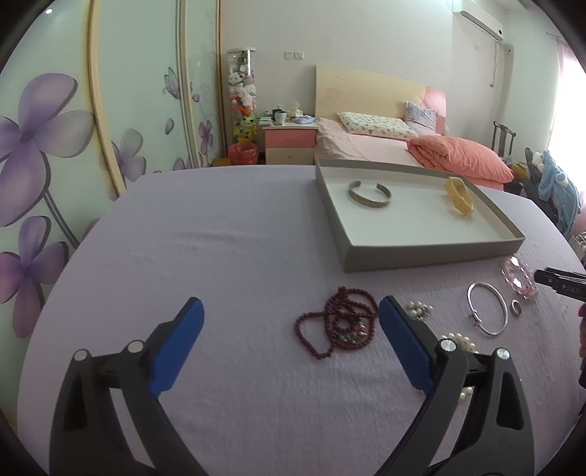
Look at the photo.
* **the lavender cloth located at <238, 256> z-depth (centimeters):** 23.1
* **more remote of point <283, 290> and point <349, 72>:** point <349, 72>
* **point <198, 63> camera distance (centimeters):** 111.1
* **point <435, 252> observed depth (centimeters):** 20.2
* **nearer to lens (point <250, 93> / point <191, 236>):** point <191, 236>
* **point <250, 93>–the lavender cloth located at <238, 256> distance (centimeters):** 193.6
* **dist point <198, 63> to point <191, 236> (centimeters):** 159.3
